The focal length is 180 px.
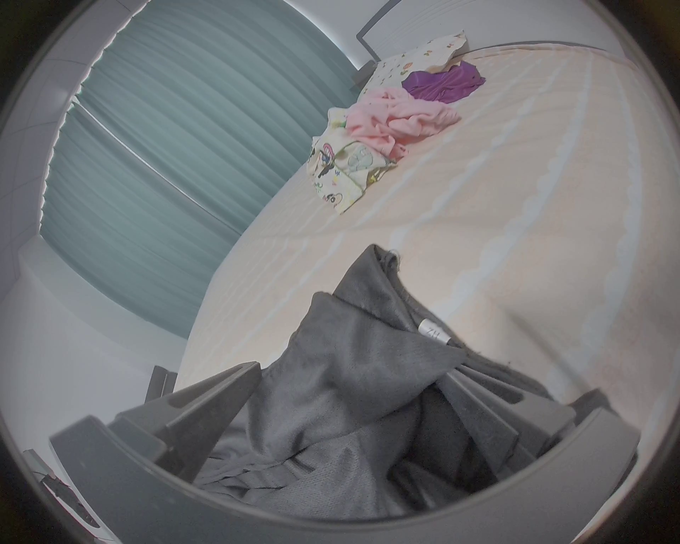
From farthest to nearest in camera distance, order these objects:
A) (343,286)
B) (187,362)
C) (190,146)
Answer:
(190,146) → (187,362) → (343,286)

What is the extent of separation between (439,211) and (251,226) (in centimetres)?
109.3

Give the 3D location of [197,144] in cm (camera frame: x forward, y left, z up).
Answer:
(99.5, 108.0, 97.5)

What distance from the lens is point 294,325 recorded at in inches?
8.06

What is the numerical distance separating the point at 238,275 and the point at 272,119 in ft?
4.314

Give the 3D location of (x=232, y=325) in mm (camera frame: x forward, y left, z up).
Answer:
(354, 231, -113)

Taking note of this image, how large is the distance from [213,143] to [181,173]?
350mm

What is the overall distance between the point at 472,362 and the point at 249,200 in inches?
66.05

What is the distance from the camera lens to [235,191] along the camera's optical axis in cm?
130.1

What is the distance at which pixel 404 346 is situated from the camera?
0.092 meters

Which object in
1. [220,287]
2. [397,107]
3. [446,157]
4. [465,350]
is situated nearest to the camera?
[465,350]

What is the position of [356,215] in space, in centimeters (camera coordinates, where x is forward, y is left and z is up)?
(24.2, -2.3, 7.8)

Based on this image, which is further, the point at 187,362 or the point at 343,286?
the point at 187,362

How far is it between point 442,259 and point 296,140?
159.0 cm

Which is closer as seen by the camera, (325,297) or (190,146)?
(325,297)

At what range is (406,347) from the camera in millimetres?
91

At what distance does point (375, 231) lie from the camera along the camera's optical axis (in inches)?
7.69

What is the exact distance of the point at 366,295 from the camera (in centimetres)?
13.6

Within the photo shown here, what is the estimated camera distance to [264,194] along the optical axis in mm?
1399

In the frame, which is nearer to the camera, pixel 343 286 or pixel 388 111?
pixel 343 286

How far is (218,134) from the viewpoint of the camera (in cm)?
102.0

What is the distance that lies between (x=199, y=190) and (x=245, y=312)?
147.3 cm

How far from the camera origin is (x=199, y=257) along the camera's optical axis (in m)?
1.492
